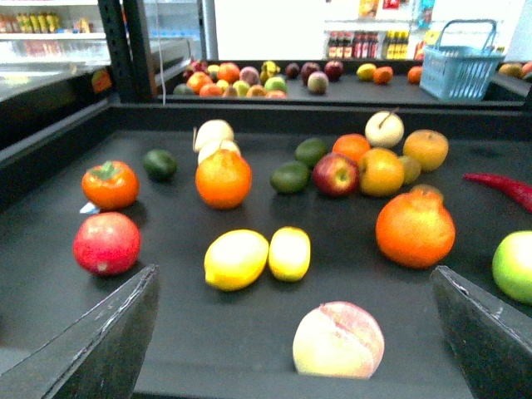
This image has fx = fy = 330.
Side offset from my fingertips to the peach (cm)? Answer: 5.4 centimeters right
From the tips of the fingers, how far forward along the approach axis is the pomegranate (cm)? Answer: About 25.7 centimeters
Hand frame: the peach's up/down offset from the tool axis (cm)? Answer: 17.3 centimeters down
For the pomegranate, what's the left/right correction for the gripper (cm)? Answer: 20.9 centimeters left
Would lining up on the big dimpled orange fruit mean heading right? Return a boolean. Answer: True
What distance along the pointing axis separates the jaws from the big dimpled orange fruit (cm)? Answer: About 27.5 centimeters
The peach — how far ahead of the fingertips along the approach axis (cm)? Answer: About 10.9 centimeters
